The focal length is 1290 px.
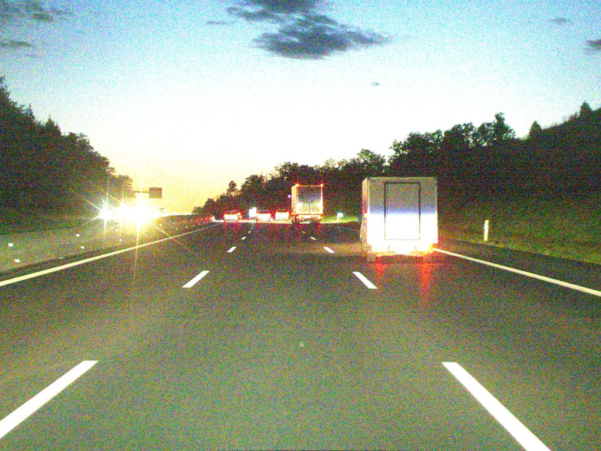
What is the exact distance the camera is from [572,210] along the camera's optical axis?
207 ft

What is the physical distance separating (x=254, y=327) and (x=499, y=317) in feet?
12.0

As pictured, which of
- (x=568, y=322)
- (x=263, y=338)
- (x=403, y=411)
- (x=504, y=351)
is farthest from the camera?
(x=568, y=322)

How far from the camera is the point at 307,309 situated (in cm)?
1905

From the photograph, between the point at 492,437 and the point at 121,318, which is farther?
the point at 121,318

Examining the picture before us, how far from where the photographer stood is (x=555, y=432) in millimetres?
8795

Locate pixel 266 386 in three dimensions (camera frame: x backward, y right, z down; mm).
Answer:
(-10945, -289, 1358)

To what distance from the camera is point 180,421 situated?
9.18 m

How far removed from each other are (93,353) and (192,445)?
17.8ft

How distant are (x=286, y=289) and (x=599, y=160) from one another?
2326 inches

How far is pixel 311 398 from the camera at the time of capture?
33.8 feet

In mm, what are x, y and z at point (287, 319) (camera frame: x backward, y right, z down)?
(-17217, -180, 1243)

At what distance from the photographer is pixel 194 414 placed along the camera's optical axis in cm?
960

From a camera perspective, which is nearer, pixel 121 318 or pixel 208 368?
pixel 208 368

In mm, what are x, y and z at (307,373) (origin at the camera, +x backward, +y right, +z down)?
(-11839, 66, 1350)

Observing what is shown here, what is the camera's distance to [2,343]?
14272 mm

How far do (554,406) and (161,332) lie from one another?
264 inches

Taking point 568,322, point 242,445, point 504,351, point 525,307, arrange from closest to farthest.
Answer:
point 242,445, point 504,351, point 568,322, point 525,307

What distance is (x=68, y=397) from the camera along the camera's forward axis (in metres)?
10.4

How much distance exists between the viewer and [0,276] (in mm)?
27400

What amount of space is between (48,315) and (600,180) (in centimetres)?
5653

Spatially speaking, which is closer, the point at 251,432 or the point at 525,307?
the point at 251,432

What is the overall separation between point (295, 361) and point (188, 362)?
1.05 m
